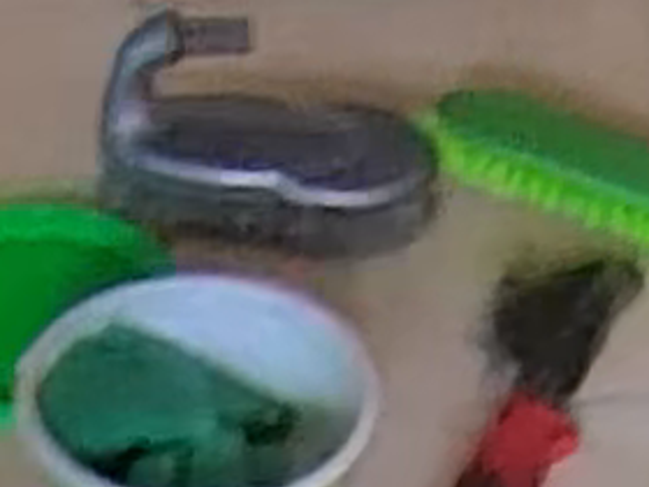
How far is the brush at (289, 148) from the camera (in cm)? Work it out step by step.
Opposite edges: (101, 105), (439, 168)
Real span across the view ≈ 13.4 cm
Span in the image = √((439 - 101)² + (168 - 105)²) = 344 px
Focal length ≈ 1780 px
Distance = focal length · real span / span in the image = 1780 · 13.4 / 344 = 69.3 cm
